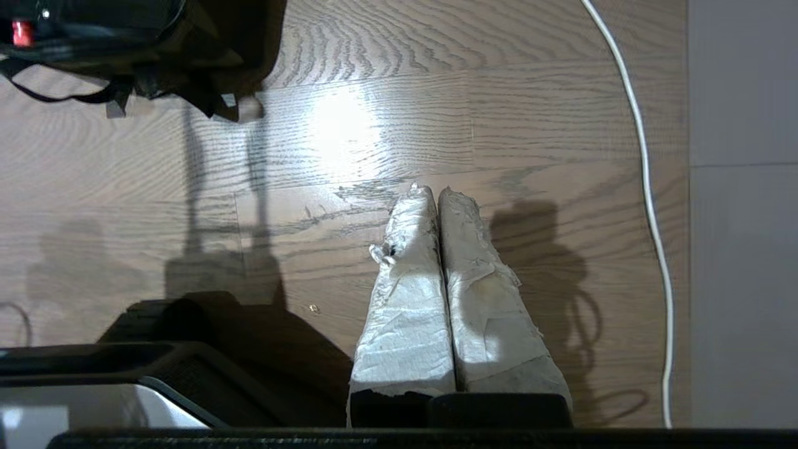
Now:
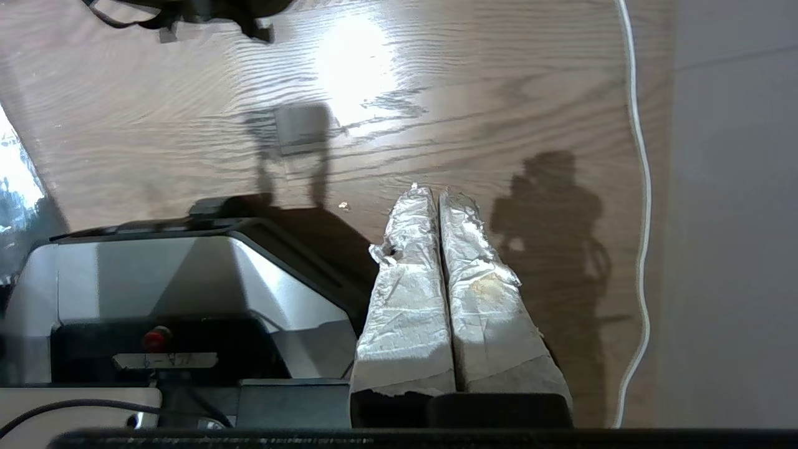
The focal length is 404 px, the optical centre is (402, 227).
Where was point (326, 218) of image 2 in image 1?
[293, 322]
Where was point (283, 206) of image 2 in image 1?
[242, 306]
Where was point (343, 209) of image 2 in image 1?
[311, 313]
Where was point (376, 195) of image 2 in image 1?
[351, 297]
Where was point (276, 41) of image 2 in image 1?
[242, 120]
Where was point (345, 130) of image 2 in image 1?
[317, 221]
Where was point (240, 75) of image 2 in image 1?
[198, 156]
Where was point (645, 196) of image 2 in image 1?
[666, 303]
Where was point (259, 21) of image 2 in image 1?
[225, 98]
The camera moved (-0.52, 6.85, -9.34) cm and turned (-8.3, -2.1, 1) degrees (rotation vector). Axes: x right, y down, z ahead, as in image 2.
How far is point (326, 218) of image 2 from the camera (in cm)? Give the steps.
Match in image 1: (293, 322)
Lens distortion: small
With the camera's turn undone = (293, 322) rotated by (8.3, 2.1, -1) degrees = (312, 263)
Parallax in y = 263 - 218 = 45 px
Pixels from centre = 263 - 227 = 36 px
Depth = (focal length · move down - pixels from centre · move ahead) / parallax = (404 · 6.85 - 36 · (-9.34)) / 45 = (2767.4 - (-336.24)) / 45 = 3103.64 / 45 = 69.0 cm
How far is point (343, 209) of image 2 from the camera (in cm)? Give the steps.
Match in image 1: (311, 313)
Lens distortion: small
With the camera's turn undone = (311, 313) rotated by (8.3, 2.1, -1) degrees = (329, 254)
Parallax in y = 254 - 209 = 45 px
Pixels from centre = 254 - 227 = 27 px
Depth = (focal length · move down - pixels from centre · move ahead) / parallax = (404 · 6.85 - 27 · (-9.34)) / 45 = (2767.4 - (-252.18)) / 45 = 3019.58 / 45 = 67.1 cm
